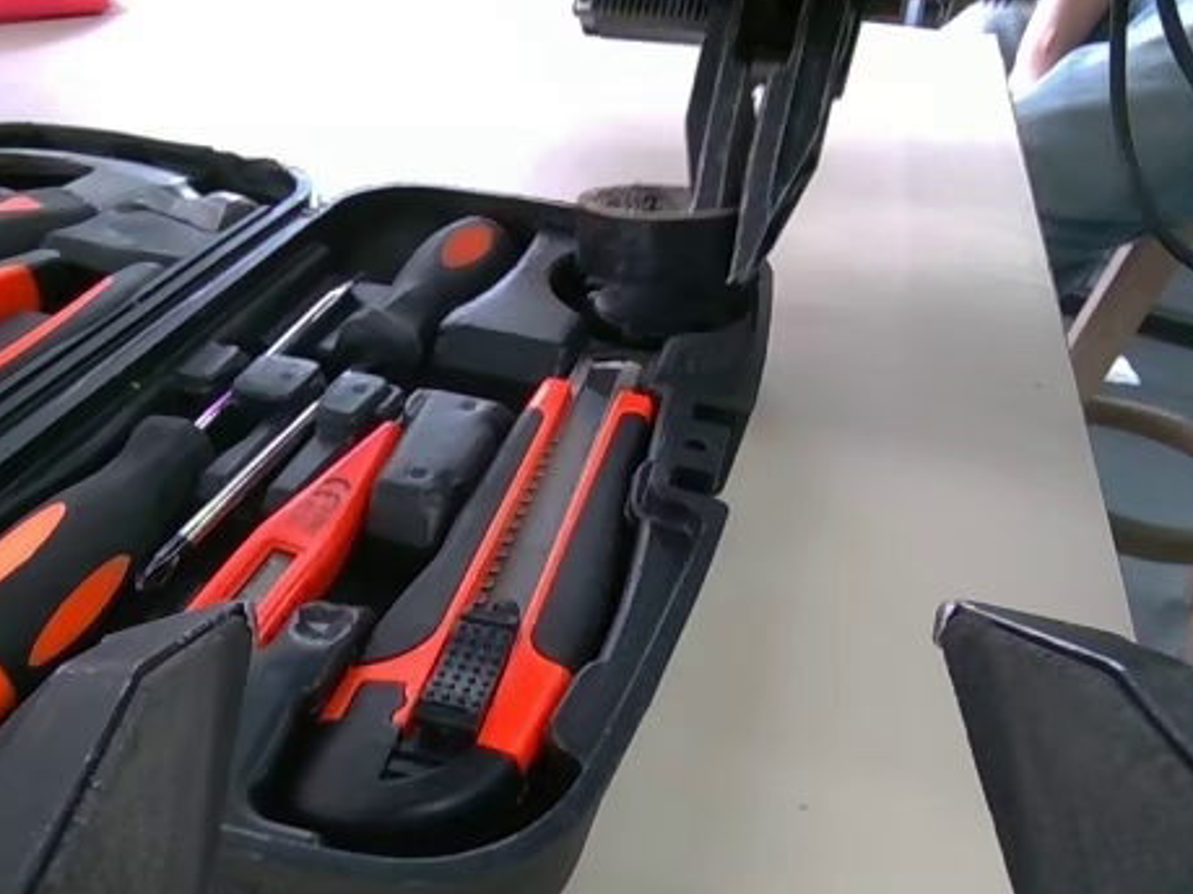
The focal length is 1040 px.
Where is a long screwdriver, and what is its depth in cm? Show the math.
Location: (37, 567)
Endpoints: (32, 515), (116, 599)
Size in the image = sqrt((116 - 32)**2 + (599 - 515)**2) = 119 px
Actual size ~ 2.3 cm
Depth = focal length * actual size / size in the image = 1040 * 2.3 / 119 = 20.1 cm
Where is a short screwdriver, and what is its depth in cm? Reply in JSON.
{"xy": [440, 258], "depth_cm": 29.2}
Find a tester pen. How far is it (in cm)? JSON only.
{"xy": [295, 518], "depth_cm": 20.7}
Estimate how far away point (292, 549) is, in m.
0.200
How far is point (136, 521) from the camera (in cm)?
20.7
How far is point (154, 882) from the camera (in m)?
0.075
